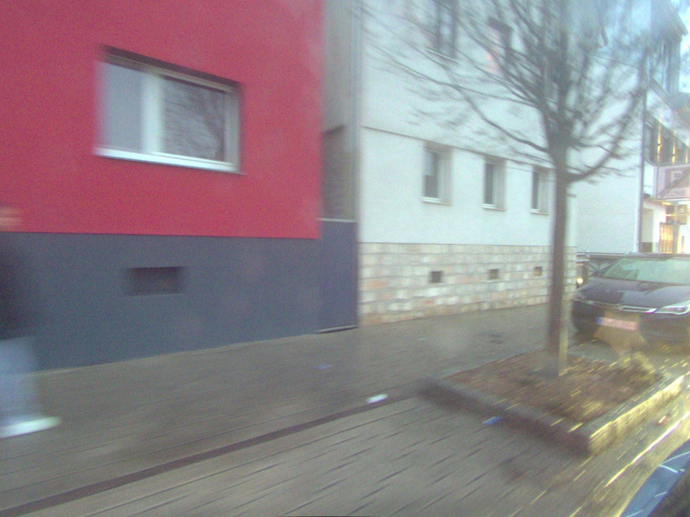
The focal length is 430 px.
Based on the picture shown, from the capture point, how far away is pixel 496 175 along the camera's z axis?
1019 centimetres

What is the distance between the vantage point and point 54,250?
14.5 feet

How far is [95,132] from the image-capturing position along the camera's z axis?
461 cm

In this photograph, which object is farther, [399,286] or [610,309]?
[399,286]

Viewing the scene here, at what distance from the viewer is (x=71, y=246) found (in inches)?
178

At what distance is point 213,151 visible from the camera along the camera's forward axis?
6.00 m

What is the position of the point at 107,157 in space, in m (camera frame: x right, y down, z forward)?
(-2.68, -1.09, 4.71)

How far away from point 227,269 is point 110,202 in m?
1.63

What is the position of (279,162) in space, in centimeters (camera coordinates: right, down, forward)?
(-96, -136, 621)

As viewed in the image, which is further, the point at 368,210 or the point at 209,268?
the point at 368,210

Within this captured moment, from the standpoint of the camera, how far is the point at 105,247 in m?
4.76

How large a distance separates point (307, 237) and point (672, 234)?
19.5m

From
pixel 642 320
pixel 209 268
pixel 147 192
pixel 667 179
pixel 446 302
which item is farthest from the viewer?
pixel 667 179

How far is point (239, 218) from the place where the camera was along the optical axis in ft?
19.2

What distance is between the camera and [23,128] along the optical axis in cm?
420

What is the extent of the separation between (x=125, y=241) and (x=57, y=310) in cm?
98

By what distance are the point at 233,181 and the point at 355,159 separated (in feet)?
8.10

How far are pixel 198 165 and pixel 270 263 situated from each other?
1.66 metres

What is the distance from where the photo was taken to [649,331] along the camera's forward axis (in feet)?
21.4

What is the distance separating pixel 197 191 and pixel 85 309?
1.87 meters

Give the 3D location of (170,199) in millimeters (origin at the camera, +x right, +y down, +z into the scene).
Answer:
(-2164, -698, 5207)

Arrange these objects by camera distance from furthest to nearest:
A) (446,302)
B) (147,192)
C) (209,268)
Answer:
(446,302) → (209,268) → (147,192)

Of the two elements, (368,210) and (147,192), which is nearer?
(147,192)
